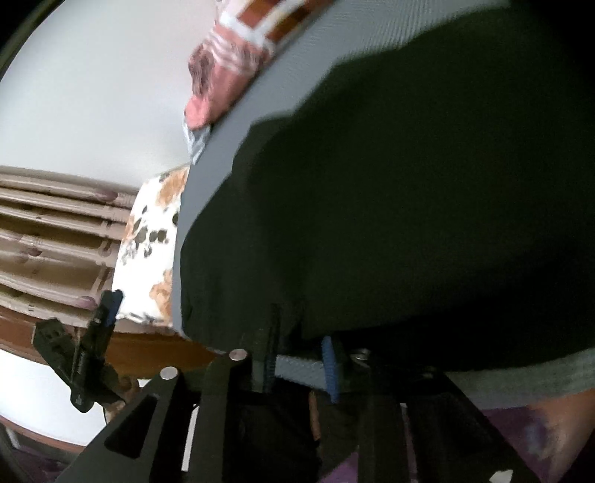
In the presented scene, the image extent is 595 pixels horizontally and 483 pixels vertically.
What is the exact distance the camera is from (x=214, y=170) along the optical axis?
1.357ft

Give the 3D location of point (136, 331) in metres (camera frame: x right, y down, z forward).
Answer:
(-0.748, 0.369, 0.820)

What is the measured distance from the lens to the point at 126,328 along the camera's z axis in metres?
0.78

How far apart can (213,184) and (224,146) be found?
7.7cm

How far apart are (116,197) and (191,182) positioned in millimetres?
616

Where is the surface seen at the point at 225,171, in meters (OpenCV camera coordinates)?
(-0.119, -0.134, 0.349)

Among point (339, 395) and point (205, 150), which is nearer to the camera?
point (339, 395)

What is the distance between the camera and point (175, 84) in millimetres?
461

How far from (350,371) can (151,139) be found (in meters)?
0.94

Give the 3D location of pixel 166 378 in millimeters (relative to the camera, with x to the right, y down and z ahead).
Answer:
(-46, 45, 62)

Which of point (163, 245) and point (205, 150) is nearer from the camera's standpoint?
point (205, 150)

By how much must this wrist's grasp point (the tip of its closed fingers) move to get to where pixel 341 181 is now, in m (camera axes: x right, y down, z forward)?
(0.026, -0.079, 0.001)

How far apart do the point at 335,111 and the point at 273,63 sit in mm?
284

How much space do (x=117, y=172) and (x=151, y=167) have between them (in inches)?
8.12

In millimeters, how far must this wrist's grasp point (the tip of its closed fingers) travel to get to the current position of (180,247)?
540

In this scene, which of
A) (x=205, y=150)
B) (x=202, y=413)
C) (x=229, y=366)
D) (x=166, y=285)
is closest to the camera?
(x=202, y=413)

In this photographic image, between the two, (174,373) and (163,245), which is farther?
(163,245)

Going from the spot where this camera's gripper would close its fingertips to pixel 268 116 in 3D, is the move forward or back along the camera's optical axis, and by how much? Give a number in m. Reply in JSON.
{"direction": "forward", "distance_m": 0.127}

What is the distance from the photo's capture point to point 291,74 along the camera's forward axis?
0.23 metres

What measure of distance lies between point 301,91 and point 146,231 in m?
0.73

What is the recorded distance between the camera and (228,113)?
17.30 inches

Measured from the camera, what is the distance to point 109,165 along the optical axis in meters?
0.72

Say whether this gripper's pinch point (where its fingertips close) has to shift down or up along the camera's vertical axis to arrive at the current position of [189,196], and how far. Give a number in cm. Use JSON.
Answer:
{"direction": "up", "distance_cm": 19.1}

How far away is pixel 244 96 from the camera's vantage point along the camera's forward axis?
372 millimetres

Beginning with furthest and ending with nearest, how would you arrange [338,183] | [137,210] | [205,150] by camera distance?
1. [137,210]
2. [205,150]
3. [338,183]

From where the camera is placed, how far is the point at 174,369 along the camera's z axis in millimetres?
67

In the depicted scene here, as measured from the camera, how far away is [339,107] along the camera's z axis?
0.437 feet
